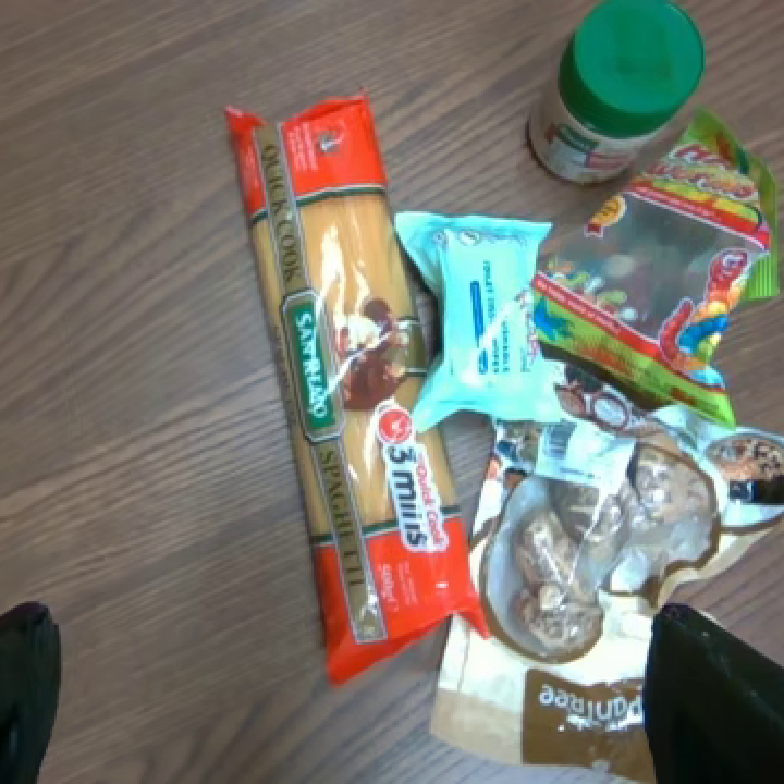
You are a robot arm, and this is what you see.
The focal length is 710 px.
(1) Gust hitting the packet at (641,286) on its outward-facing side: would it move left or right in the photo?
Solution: Left.
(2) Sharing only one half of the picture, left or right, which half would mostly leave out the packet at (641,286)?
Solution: Left.
